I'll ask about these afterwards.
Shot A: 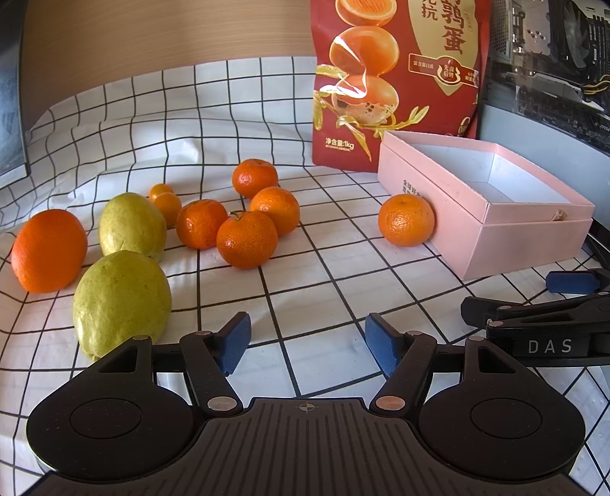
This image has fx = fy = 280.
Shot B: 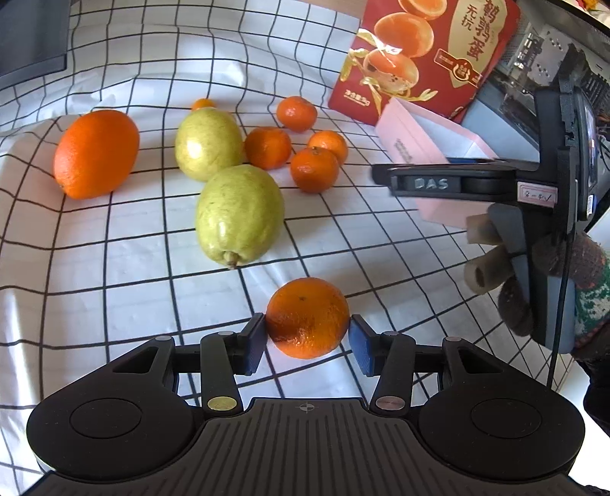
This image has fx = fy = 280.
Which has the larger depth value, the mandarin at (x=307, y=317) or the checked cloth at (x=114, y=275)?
checked cloth

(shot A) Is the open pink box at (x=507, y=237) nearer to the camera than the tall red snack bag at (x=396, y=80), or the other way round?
open pink box

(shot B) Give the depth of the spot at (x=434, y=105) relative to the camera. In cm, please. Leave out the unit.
39.3

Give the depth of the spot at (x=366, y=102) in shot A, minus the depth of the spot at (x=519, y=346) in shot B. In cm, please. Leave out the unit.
9.4

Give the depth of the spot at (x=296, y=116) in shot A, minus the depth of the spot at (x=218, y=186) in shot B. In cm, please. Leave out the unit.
23.5

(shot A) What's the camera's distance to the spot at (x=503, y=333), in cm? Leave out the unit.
10.2

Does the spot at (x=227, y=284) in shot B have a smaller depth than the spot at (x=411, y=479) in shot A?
No.

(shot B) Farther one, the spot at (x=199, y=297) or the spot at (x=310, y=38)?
spot at (x=310, y=38)

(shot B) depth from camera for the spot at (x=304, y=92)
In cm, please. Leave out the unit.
38.3

